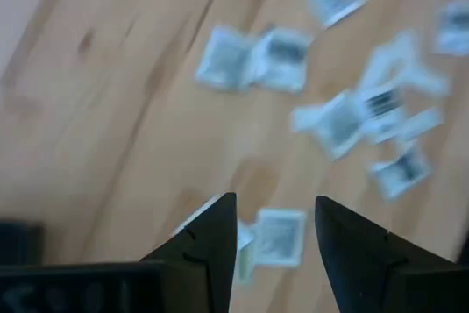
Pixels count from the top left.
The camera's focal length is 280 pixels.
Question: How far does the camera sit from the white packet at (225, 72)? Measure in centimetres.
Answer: 27 cm.

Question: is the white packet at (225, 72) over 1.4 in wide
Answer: Yes.

